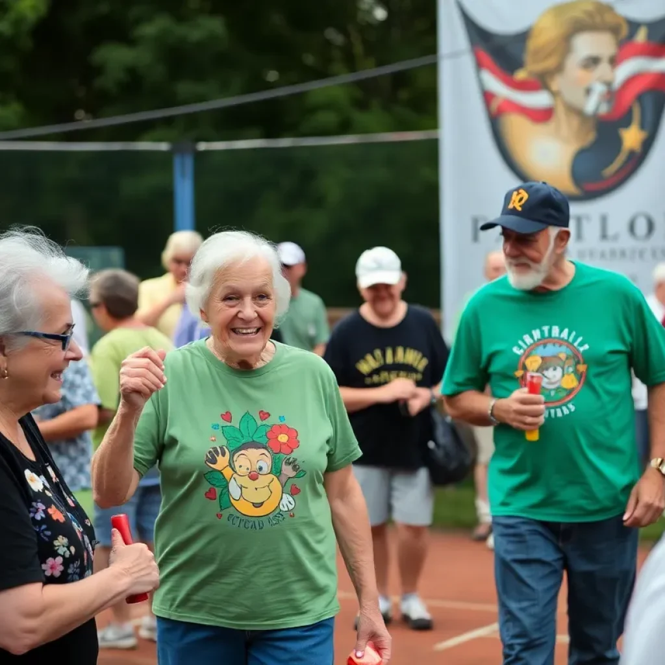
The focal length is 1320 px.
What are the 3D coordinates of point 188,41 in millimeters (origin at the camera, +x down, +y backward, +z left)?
(-3964, -17906, 1957)

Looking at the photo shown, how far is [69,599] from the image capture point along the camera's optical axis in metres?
2.78

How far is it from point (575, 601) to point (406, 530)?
105 inches

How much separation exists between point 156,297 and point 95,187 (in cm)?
372

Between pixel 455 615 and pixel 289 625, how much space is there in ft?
13.5

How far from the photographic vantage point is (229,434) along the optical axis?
144 inches

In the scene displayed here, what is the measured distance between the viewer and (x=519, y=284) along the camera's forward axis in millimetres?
4699

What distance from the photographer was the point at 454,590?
26.9 ft

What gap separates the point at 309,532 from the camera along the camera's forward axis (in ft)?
12.1

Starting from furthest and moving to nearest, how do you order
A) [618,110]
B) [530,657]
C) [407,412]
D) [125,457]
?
[618,110] → [407,412] → [530,657] → [125,457]

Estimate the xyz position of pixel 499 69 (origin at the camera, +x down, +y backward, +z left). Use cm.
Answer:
(-195, -976, -124)

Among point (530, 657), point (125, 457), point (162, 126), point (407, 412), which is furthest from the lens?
point (162, 126)

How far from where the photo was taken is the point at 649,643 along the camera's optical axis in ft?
5.92

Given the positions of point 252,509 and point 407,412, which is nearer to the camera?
point 252,509

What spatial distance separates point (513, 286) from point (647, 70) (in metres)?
5.19

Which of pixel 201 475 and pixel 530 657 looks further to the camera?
pixel 530 657

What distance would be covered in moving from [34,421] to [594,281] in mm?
2301

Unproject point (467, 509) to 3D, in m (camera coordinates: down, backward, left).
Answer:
(1.46, -10.89, -1.12)

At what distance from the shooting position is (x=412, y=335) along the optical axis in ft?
24.2

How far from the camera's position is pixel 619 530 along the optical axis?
469cm

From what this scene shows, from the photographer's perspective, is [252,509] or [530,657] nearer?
[252,509]

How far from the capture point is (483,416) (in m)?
4.83

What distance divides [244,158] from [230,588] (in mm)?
9057
